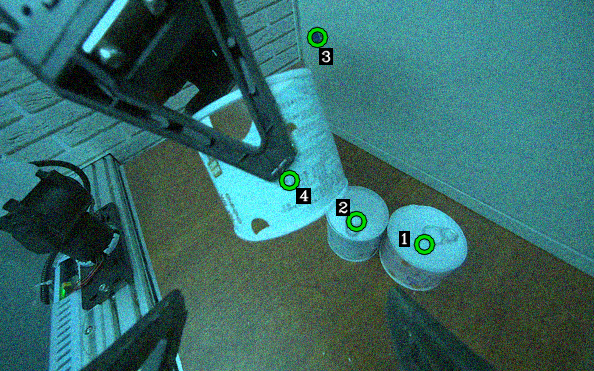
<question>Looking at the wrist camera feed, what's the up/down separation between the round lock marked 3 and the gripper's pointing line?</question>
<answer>5.2 inches up</answer>
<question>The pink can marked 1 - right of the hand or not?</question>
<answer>yes</answer>
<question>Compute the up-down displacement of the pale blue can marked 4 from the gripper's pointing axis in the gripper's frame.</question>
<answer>1.8 inches up</answer>
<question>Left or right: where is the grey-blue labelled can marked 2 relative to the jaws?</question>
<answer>right</answer>
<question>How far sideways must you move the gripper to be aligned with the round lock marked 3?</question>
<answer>2.3 inches right</answer>
